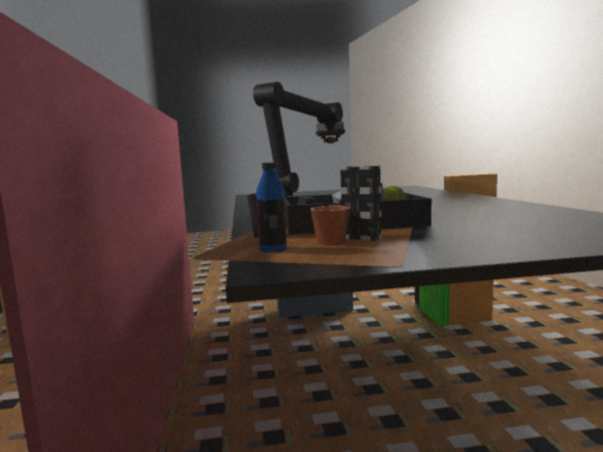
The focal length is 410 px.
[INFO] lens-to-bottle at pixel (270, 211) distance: 84.6 centimeters
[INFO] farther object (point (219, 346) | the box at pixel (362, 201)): Point (219, 346)
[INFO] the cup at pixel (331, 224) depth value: 88.9 centimeters
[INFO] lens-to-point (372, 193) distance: 91.9 centimeters
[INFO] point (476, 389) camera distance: 163.4 centimeters
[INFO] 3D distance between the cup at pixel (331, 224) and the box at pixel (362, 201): 10.2 centimeters
